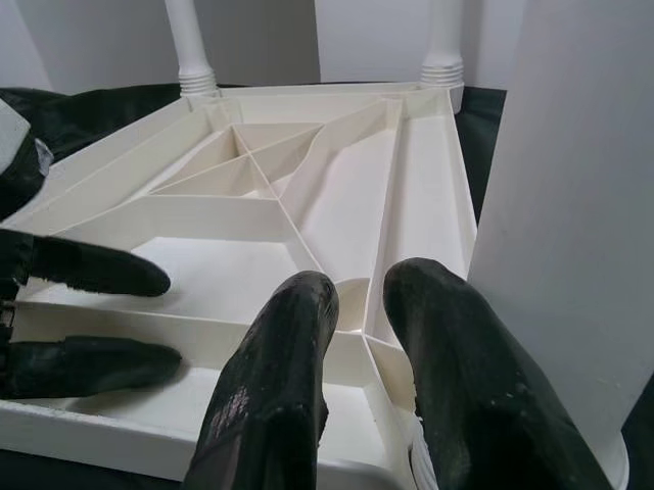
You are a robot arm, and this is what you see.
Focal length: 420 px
[request] Estimate depth: the spot at pixel (586, 310). Use centimetres.
[reply] 7.5cm
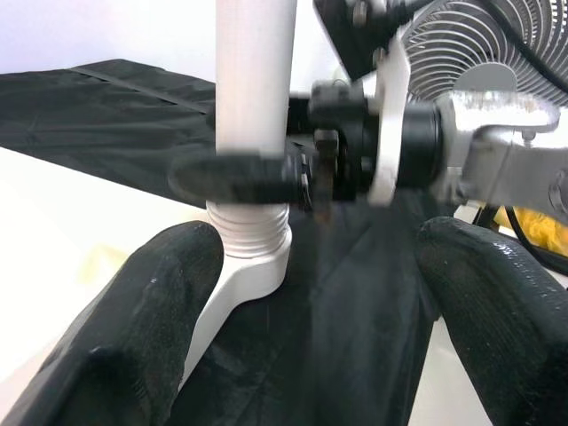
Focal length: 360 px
[request] Estimate depth: the spot at pixel (445, 233). Use centimetres.
[reply] 8.6cm
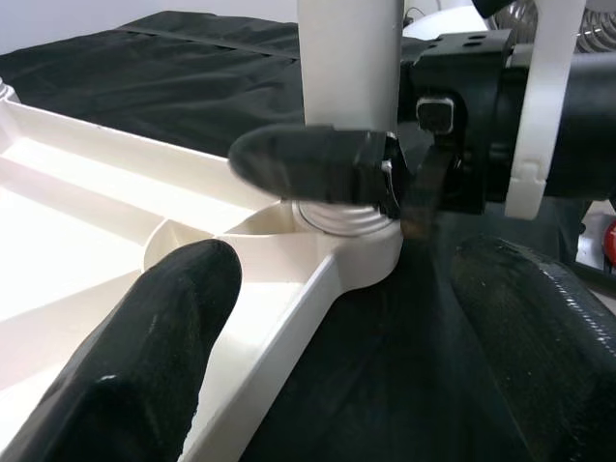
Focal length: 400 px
[request] Estimate depth: the spot at pixel (581, 165). Use centimetres.
[reply] 11.1cm
